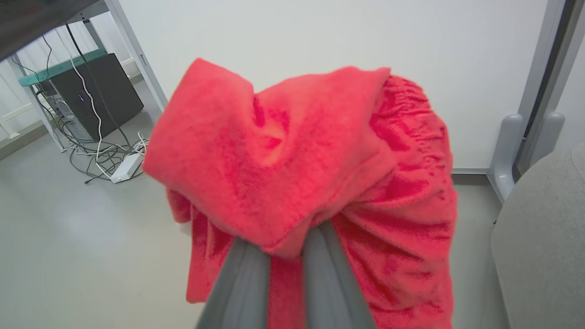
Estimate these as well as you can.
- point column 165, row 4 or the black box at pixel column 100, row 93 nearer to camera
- Point column 165, row 4, by the look of it.
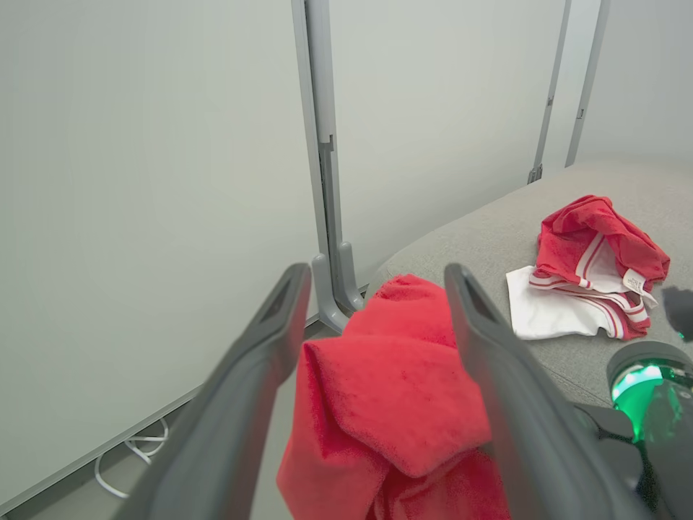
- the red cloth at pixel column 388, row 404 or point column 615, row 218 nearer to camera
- The red cloth at pixel column 388, row 404, by the look of it.
